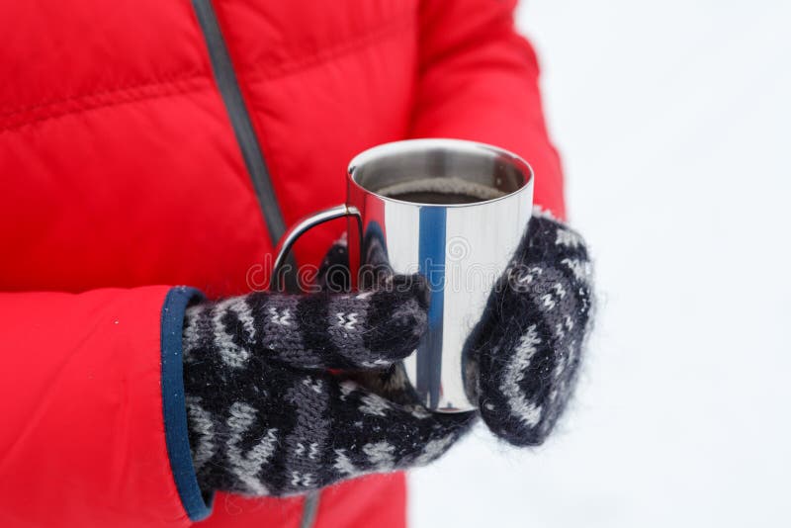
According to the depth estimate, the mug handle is 0.404m from the camera.
